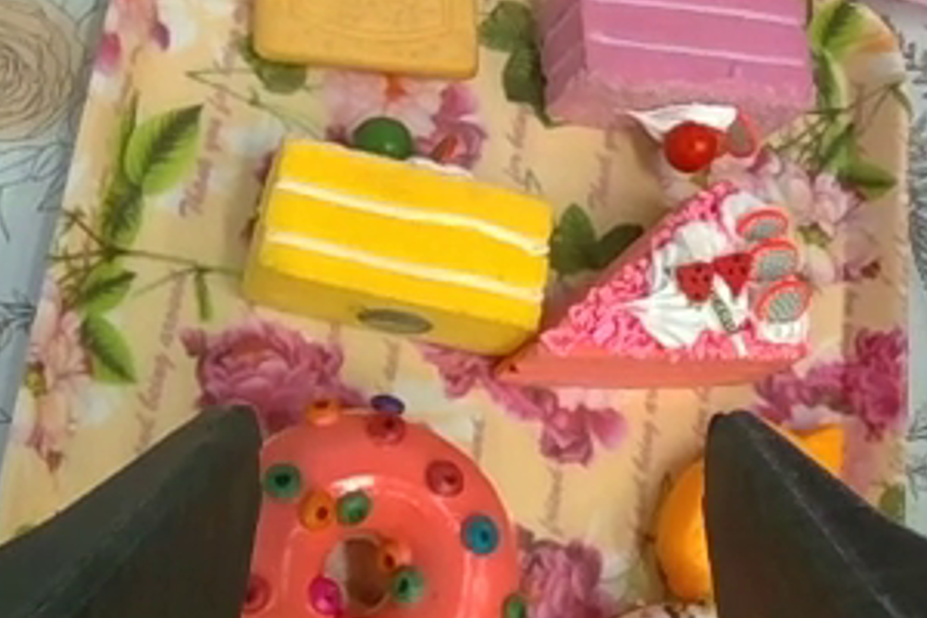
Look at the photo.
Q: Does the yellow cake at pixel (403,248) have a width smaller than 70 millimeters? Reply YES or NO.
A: YES.
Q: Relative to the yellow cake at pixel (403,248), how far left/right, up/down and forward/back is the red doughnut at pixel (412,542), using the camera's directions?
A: Right by 3 millimeters, then down by 60 millimeters, then back by 20 millimeters.
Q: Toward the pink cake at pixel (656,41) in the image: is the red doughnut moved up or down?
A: Up.
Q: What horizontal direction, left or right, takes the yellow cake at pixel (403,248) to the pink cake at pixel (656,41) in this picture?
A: Right.
